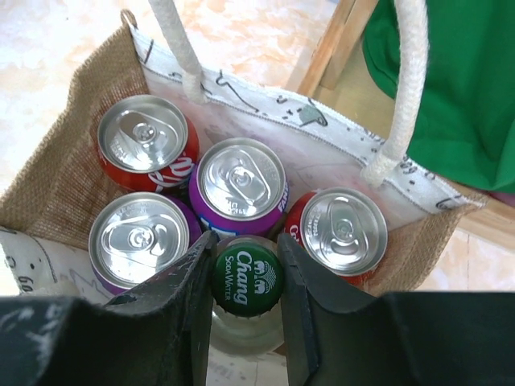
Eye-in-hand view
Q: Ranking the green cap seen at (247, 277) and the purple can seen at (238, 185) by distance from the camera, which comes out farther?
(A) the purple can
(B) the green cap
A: (A) the purple can
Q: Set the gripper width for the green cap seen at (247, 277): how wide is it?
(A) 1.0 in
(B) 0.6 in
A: (A) 1.0 in
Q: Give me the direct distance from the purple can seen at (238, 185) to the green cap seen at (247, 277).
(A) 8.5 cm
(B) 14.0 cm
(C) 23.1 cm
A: (A) 8.5 cm
